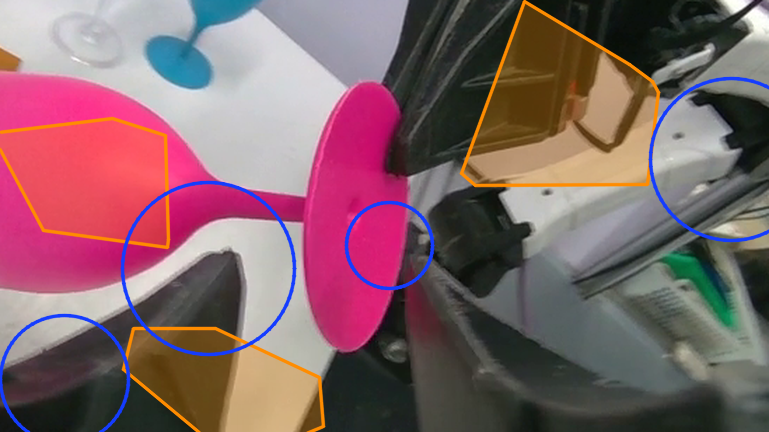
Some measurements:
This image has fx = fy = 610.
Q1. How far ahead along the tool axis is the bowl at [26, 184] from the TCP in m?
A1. 0.018 meters

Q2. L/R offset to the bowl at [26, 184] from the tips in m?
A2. left 0.076 meters

